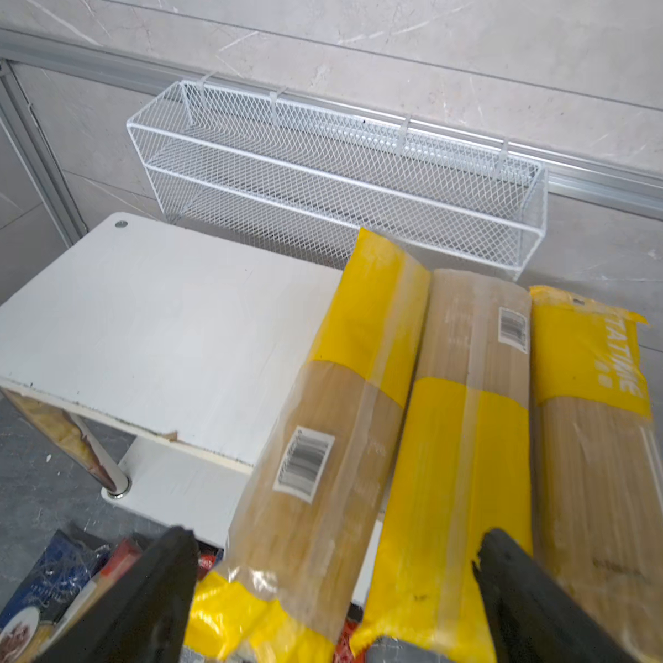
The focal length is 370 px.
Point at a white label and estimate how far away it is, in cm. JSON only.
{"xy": [310, 445], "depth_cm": 21.4}
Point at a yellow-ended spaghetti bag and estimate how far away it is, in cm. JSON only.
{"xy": [269, 606], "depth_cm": 17.2}
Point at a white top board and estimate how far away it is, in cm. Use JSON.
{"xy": [158, 335], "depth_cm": 30.2}
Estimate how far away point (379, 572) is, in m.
0.192
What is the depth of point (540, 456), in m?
0.240
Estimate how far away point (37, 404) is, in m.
0.338
